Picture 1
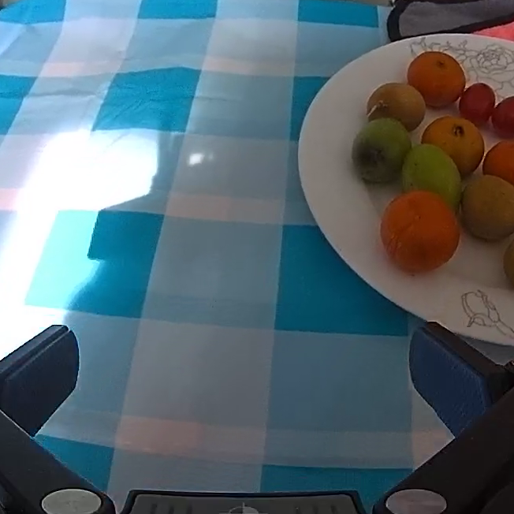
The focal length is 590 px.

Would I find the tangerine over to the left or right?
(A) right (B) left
(A) right
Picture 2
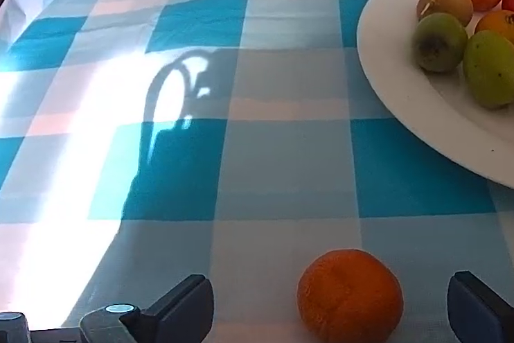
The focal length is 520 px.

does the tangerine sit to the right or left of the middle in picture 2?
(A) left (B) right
(B) right
